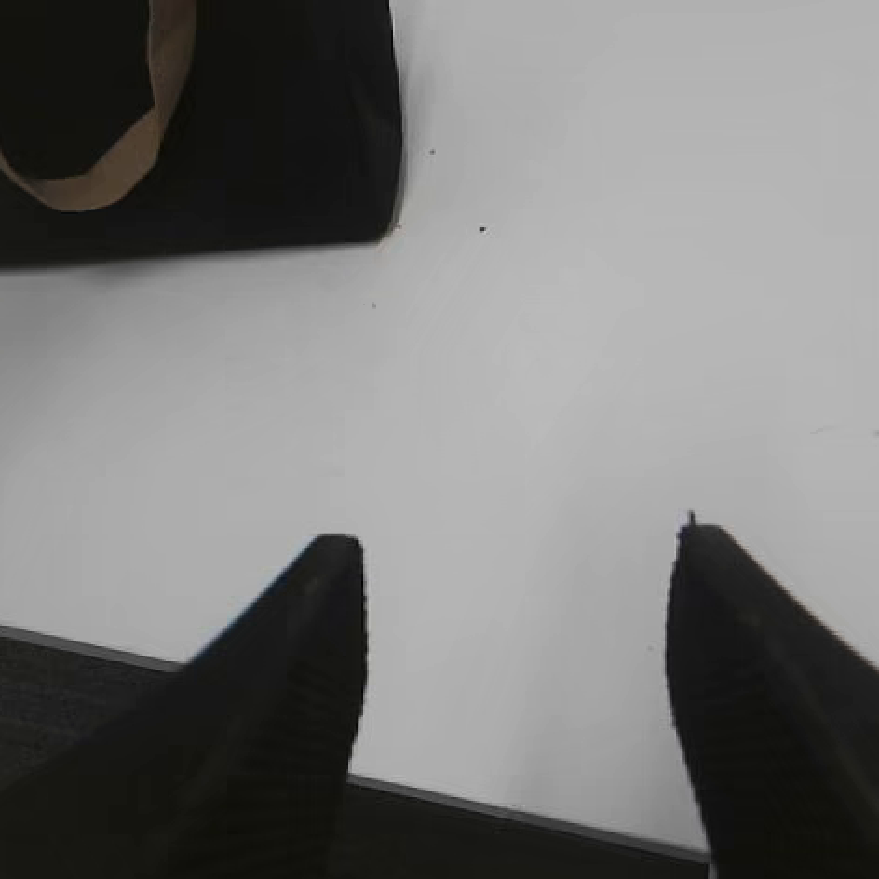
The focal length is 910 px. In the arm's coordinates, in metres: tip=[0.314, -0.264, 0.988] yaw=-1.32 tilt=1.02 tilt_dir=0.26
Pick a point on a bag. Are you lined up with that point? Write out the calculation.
Bag: pixel (108, 129)
Where the gripper would land if lowered vertically: (521, 870)
Error right in the image ≈ -0.182 m
Error up in the image ≈ 0.298 m
Image right, in the arm's axes = (cos(yaw), sin(yaw)) = (cos(-1.32), sin(-1.32)) = (0.248, -0.969)
Image up, in the arm's axes = (-sin(yaw), cos(yaw)) = (0.969, 0.248)
Move = error right × image right + error up × image up = -0.182 × (0.248, -0.969) + 0.298 × (0.969, 0.248) = (0.244, 0.250) m
Goal = tip + move = (0.314, -0.264) + (0.244, 0.250) = (0.558, -0.014) m
Distance to move = √(0.244² + 0.250²) = 0.349 m
Lined up (within 0.02 m)? 0.349 ≥ 0.02, so no
